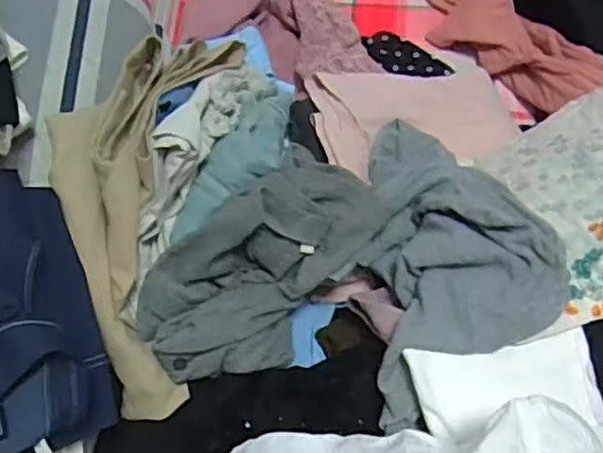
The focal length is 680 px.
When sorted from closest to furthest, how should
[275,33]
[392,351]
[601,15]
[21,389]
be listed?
[21,389], [392,351], [601,15], [275,33]

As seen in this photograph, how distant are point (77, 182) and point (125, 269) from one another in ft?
0.288

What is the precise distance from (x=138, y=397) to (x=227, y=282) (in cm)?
13.2

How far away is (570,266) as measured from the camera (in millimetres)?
543

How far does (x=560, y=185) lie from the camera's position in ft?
1.925

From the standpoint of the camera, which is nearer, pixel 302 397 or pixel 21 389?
pixel 21 389

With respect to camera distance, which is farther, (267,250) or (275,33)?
(275,33)

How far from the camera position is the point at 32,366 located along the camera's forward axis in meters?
0.493

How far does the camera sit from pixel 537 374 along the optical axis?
54.3cm

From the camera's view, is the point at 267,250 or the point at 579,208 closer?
the point at 579,208

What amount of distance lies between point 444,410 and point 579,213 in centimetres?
19.5

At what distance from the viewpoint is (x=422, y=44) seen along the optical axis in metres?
0.907

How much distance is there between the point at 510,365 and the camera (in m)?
0.545

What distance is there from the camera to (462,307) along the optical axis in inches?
21.43

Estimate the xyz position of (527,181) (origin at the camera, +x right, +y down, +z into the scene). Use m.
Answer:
(0.203, -0.041, 0.610)

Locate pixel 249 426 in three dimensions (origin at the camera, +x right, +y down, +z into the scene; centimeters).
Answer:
(-4.5, 16.9, 57.4)

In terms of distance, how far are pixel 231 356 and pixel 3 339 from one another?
0.212 meters

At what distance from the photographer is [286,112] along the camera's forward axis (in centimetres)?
71.8

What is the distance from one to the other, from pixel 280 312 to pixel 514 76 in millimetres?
462

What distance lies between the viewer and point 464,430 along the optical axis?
0.517 meters

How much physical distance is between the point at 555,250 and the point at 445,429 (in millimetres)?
163

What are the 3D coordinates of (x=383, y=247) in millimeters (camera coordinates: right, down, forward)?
(79, 20, 653)

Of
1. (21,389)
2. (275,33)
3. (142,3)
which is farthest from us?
(275,33)
